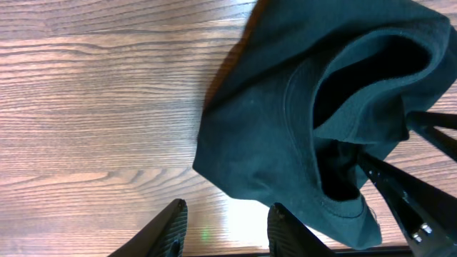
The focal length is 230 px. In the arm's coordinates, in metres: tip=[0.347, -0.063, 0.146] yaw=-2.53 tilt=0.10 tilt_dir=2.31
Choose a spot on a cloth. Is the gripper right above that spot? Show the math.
Cloth: pixel (346, 64)
Where the gripper would land: (227, 84)
Error right in the image ≈ 0.096 m
Error up in the image ≈ 0.027 m
Image right, in the arm's axes = (cos(yaw), sin(yaw)) = (cos(-2.53), sin(-2.53)) = (-0.819, -0.574)
Image up, in the arm's axes = (-sin(yaw), cos(yaw)) = (0.574, -0.819)
Move = error right × image right + error up × image up = 0.096 × (-0.819, -0.574) + 0.027 × (0.574, -0.819) = (-0.063, -0.077) m
Target = tip + move = (0.347, -0.063) + (-0.063, -0.077) = (0.284, -0.140) m
Length of the move = √((-0.063)² + (-0.077)²) = 0.099 m
Lined up (within 0.02 m)? 0.099 ≥ 0.02, so no
